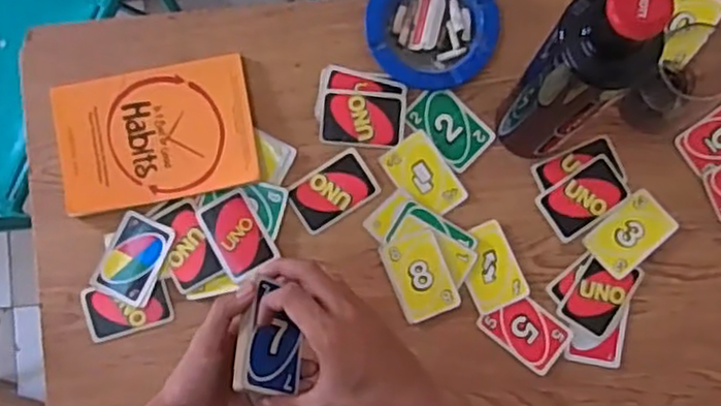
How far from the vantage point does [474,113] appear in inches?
29.61

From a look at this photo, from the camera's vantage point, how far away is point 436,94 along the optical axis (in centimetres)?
73.7

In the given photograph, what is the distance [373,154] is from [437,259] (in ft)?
0.41

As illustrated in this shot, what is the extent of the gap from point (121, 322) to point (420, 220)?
0.32m

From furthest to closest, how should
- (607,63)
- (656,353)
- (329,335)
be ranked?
(656,353), (607,63), (329,335)

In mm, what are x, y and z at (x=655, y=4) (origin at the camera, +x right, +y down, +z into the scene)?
(181, -120, 458)

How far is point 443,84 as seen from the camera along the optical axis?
2.385 ft

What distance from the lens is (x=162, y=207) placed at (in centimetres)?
71.8

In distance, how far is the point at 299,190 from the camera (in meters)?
0.73

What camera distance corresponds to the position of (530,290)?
0.71m

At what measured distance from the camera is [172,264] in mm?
707

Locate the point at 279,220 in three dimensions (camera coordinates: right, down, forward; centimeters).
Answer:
(-8.2, 1.9, 72.3)

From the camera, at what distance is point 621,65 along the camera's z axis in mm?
524

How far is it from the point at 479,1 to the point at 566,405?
1.340 feet

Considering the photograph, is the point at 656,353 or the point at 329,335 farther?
the point at 656,353

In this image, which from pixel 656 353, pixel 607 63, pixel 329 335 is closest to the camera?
pixel 329 335

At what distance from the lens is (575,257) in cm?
71.6

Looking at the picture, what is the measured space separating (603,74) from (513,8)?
251 millimetres

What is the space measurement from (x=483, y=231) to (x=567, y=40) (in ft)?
0.82

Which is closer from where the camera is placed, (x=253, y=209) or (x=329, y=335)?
(x=329, y=335)

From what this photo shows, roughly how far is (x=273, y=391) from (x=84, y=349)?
28.2 centimetres

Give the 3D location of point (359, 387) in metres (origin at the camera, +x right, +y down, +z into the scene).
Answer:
(-0.001, 0.126, 0.479)
